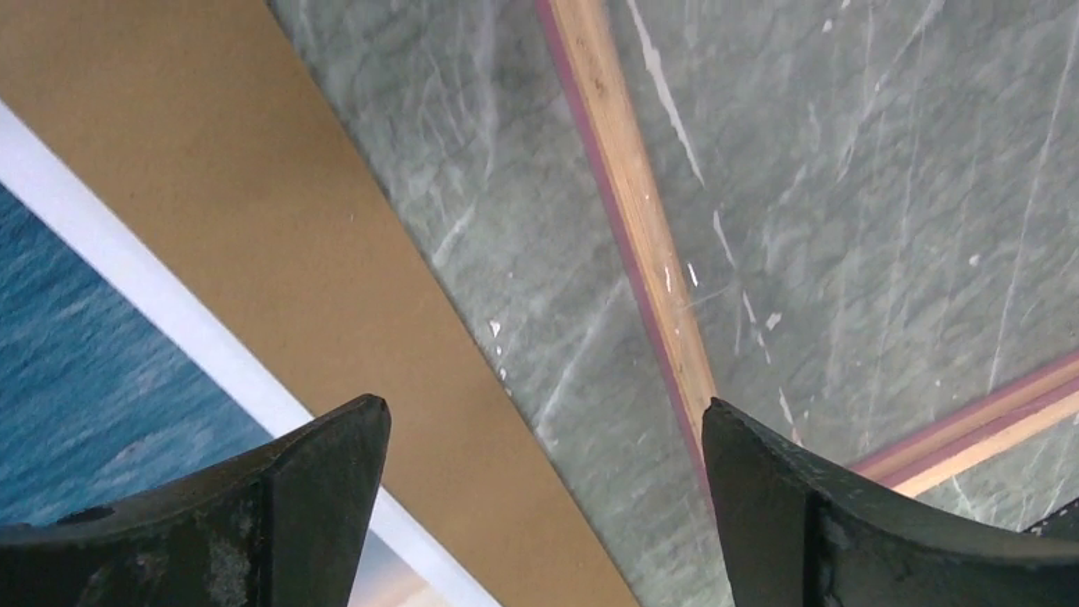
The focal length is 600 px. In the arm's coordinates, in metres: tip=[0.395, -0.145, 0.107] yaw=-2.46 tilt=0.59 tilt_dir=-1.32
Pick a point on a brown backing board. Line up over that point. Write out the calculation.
Brown backing board: at (161, 89)
Spot straight below the gripper: (487, 299)
Offset right in the picture ≈ -0.097 m
Offset up in the picture ≈ 0.075 m
Picture right, in the arm's axes = (cos(yaw), sin(yaw)) = (cos(-2.46), sin(-2.46)) = (-0.777, -0.630)
Picture up, in the arm's axes = (-sin(yaw), cos(yaw)) = (0.630, -0.777)
Move = offset right × picture right + offset up × picture up = -0.097 × (-0.777, -0.630) + 0.075 × (0.630, -0.777) = (0.123, 0.003) m
Goal = tip + move = (0.395, -0.145) + (0.123, 0.003) = (0.518, -0.142) m
Length of the move = √(0.123² + 0.003²) = 0.123 m
Lined up already (within 0.02 m)? 0.123 ≥ 0.02, so no
